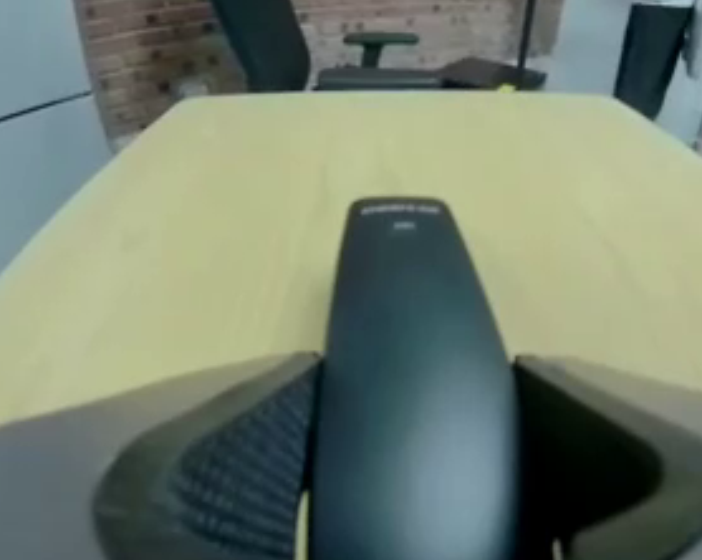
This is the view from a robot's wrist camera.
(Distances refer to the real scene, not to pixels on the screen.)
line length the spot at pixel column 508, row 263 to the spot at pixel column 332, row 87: 0.539 m.
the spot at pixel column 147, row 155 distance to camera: 0.324 m.
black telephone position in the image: column 412, row 402
